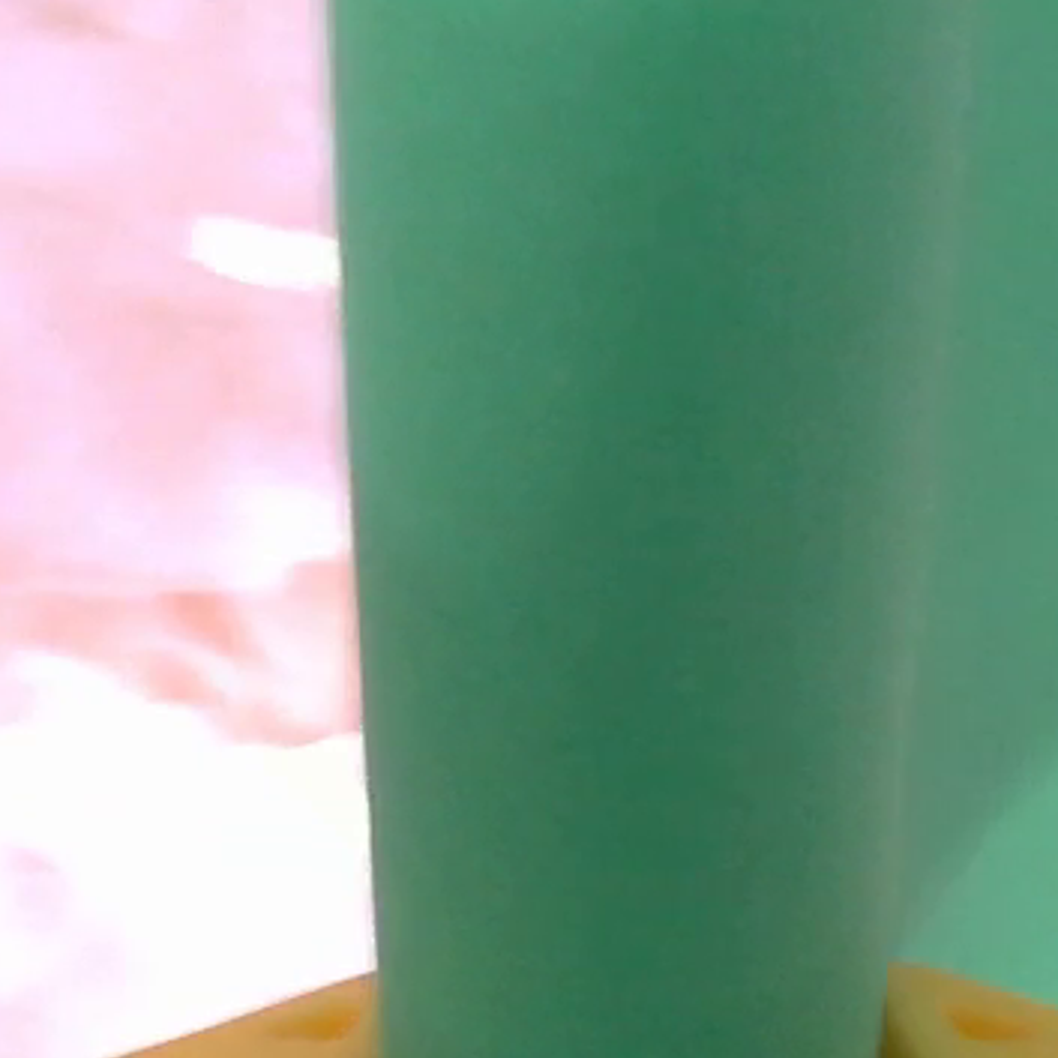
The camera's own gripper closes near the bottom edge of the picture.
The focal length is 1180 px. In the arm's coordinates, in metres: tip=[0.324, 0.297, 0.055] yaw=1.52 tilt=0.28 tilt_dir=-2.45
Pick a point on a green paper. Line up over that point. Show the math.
Green paper: pixel (651, 82)
Going straight down, the gripper lands at: (727, 781)
Offset right in the image ≈ 0.006 m, ignoring height (the point only appears left of the landing spot because of the viewpoint)
Offset up in the image ≈ 0.065 m
Image right, in the arm's axes = (cos(yaw), sin(yaw)) = (cos(1.52), sin(1.52)) = (0.051, 0.999)
Image up, in the arm's axes = (-sin(yaw), cos(yaw)) = (-0.999, 0.051)
Move = offset right * image right + offset up * image up = 0.006 * (0.051, 0.999) + 0.065 * (-0.999, 0.051) = (-0.065, 0.009) m
New position = tip + move = (0.324, 0.297) + (-0.065, 0.009) = (0.259, 0.306) m
Length of the move = sqrt((-0.065)^2 + 0.009^2) = 0.066 m
Already lined up (within 0.02 m)? 0.066 >= 0.02, so no
